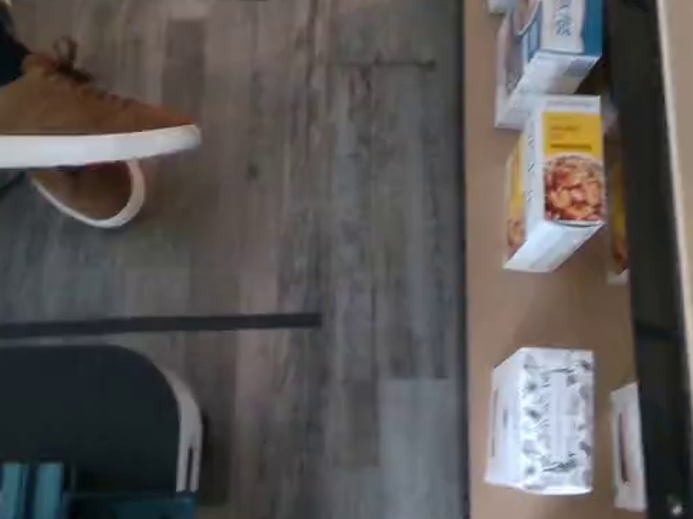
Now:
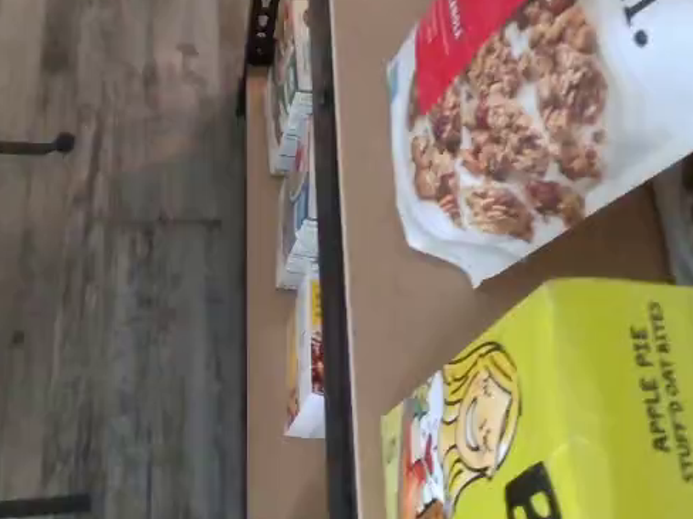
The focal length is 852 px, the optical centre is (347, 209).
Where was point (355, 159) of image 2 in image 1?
out of view
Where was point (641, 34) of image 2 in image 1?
out of view
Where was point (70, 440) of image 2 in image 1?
[302, 263]
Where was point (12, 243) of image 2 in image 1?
[242, 83]
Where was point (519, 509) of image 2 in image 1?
out of view
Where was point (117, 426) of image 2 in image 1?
[343, 253]
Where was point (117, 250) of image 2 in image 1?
[337, 91]
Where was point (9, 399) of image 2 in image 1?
[247, 225]
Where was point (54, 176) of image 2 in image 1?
[278, 19]
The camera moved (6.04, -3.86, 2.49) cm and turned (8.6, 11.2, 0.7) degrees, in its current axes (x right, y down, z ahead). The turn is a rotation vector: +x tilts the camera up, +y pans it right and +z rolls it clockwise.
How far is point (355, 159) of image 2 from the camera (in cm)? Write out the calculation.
Same point in image 1: out of view, so can't triangulate
Depth ~ 38.8 cm
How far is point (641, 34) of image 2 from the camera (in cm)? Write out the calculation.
Same point in image 1: out of view, so can't triangulate
Depth ~ 24.5 cm
